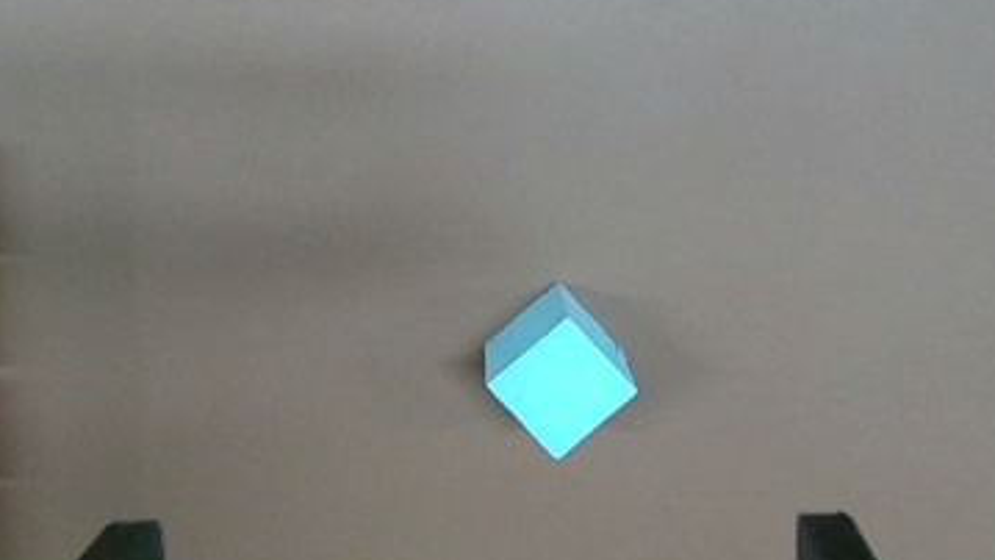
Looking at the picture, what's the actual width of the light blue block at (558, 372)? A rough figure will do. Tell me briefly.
Close to 6 cm.

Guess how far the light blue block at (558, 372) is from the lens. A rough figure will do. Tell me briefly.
57 cm from the camera.

